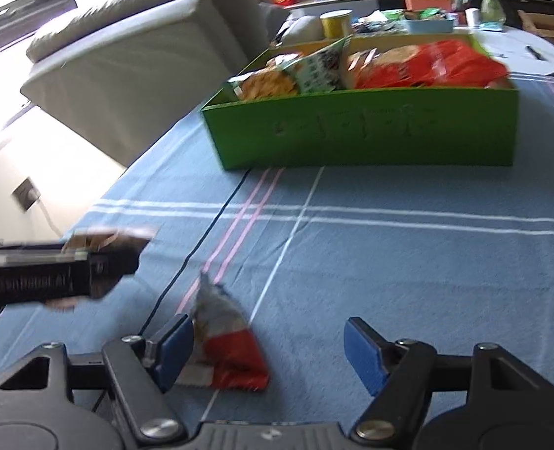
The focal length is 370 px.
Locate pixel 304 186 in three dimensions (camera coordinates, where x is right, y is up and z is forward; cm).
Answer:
(2.3, 3.1, 29.9)

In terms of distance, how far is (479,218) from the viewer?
0.731ft

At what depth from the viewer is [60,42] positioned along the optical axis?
2.111 feet

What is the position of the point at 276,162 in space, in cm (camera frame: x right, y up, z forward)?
(-0.1, 5.6, 32.9)

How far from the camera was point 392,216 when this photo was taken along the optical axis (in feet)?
0.808

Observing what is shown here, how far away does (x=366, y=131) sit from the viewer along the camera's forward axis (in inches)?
11.07

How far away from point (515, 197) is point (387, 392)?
228mm

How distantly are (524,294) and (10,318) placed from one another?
389mm

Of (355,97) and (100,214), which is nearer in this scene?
(355,97)

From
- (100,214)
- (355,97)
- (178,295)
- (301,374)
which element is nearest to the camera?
(301,374)

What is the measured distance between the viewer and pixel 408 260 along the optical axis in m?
0.213

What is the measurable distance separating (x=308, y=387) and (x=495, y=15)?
1.292 meters

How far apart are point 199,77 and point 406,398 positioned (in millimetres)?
683

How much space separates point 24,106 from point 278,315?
4.324 ft

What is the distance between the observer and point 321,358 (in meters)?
0.177

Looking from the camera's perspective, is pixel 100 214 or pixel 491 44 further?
pixel 491 44

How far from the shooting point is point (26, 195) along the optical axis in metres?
1.003

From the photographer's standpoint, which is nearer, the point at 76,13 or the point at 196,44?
the point at 196,44

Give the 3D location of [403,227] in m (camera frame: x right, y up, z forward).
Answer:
(0.084, -0.001, 0.236)

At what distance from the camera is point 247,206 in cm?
29.7

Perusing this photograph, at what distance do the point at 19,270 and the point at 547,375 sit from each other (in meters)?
0.239

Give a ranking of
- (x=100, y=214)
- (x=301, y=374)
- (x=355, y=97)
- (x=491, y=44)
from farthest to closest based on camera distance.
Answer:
(x=491, y=44) > (x=100, y=214) > (x=355, y=97) > (x=301, y=374)

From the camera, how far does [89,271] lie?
145mm
